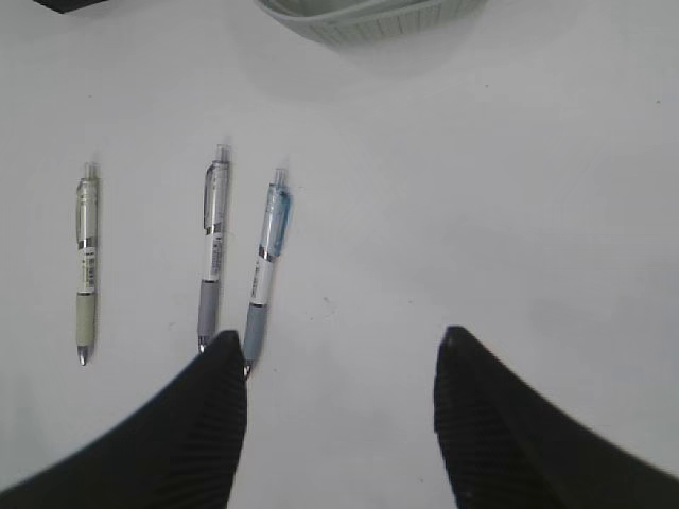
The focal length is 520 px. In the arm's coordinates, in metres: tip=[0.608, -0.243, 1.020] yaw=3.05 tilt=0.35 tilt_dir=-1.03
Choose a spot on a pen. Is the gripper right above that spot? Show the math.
Pen: pixel (277, 211)
Where the gripper would land: (403, 221)
Error right in the image ≈ -0.084 m
Error up in the image ≈ 0.006 m
Image right, in the arm's axes = (cos(yaw), sin(yaw)) = (cos(3.05), sin(3.05)) = (-0.996, 0.091)
Image up, in the arm's axes = (-sin(yaw), cos(yaw)) = (-0.091, -0.996)
Move = error right · image right + error up · image up = -0.084 · (-0.996, 0.091) + 0.006 · (-0.091, -0.996) = (0.083, -0.014) m
Target = tip + move = (0.608, -0.243) + (0.083, -0.014) = (0.691, -0.257) m
Distance to move = √(0.083² + (-0.014)²) = 0.084 m
Lined up (within 0.02 m)? 0.084 ≥ 0.02, so no
